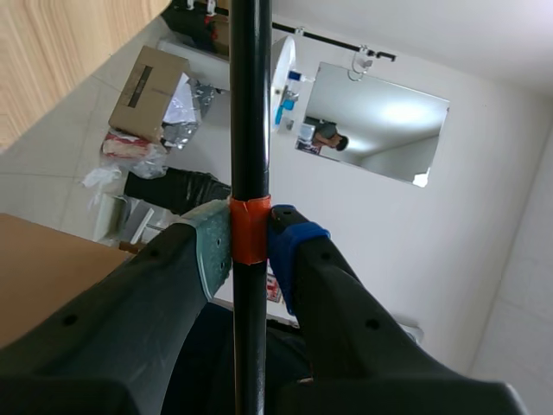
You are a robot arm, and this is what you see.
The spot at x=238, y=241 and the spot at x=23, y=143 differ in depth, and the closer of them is the spot at x=238, y=241.
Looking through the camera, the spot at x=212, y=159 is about 2.20 m away.
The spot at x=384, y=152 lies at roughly 2.25 m from the camera.
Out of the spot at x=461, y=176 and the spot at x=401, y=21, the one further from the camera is the spot at x=461, y=176.
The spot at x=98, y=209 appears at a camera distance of 1.82 m.
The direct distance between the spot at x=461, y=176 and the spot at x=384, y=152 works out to 0.55 m.
